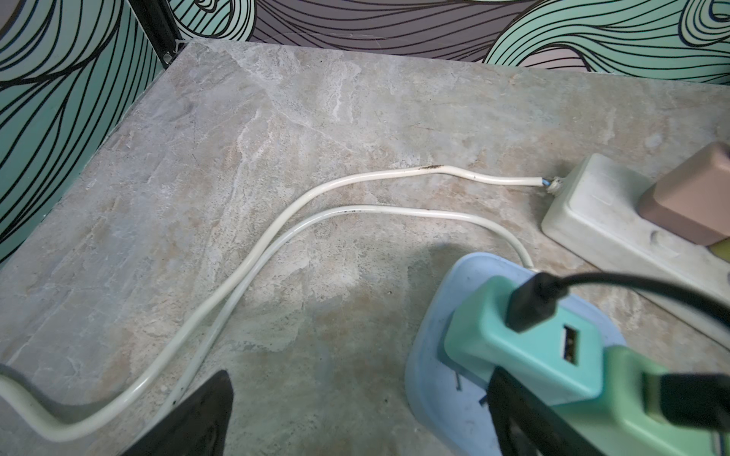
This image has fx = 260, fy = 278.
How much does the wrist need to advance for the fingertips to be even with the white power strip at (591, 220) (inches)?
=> About 3.6 inches, forward only.
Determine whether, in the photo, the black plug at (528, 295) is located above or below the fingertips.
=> The black plug at (528, 295) appears above the fingertips in the photo.
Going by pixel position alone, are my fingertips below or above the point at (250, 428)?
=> In the image, the fingertips are above the point at (250, 428).
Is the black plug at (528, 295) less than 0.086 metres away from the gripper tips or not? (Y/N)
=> Y.
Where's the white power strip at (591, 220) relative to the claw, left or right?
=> My answer: right.
